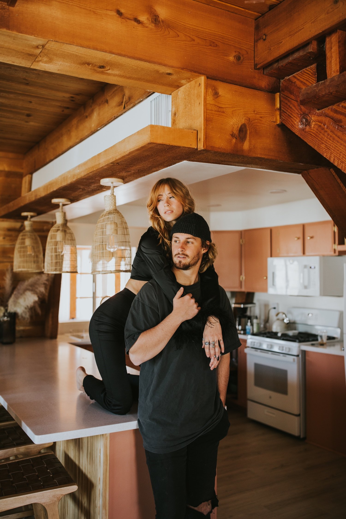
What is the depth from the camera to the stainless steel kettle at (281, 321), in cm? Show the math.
Opposite edges: (280, 311), (280, 332)
True size across the line of sight: about 24.0 cm
Size in pixels = 332 - 311 = 21 px
Focal length: about 430 px
Depth = focal length * true size / size in pixels = 430 * 24.0 / 21 = 491.4 cm
